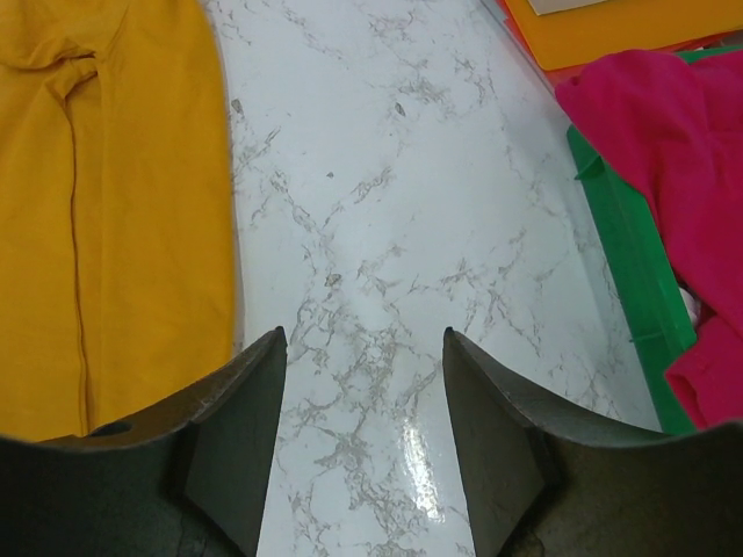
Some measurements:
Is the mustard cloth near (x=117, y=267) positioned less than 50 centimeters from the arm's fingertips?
Yes
